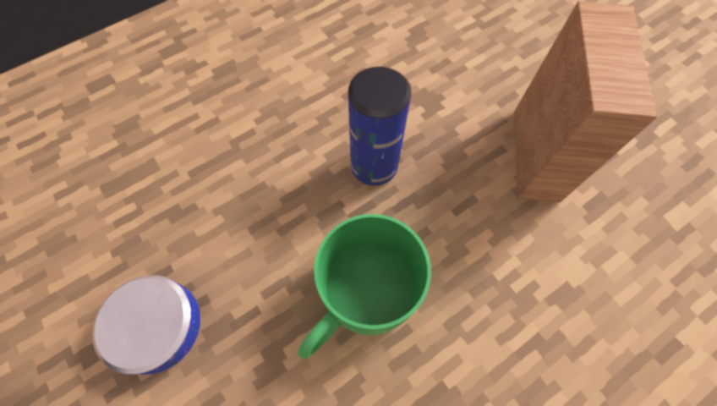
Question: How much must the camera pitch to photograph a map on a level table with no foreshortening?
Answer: Roughly 23 deg.

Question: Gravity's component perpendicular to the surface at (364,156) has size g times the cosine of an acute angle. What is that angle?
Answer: Roughly 90 deg.

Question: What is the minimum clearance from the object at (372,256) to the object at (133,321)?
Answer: Roughly 10.3 centimetres.

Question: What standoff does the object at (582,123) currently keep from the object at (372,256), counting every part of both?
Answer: Roughly 14.0 centimetres.

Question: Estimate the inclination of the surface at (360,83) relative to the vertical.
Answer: Roughly 90 deg.

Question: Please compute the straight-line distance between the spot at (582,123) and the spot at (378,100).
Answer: Roughly 15.9 centimetres.

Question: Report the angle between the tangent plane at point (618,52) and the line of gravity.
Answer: Roughly 90 deg.

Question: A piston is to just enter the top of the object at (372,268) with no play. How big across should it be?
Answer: Roughly 9.0 centimetres.

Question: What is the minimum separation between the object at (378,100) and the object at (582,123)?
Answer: Roughly 13.2 centimetres.

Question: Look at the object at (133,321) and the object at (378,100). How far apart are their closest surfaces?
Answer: Roughly 20.4 centimetres.

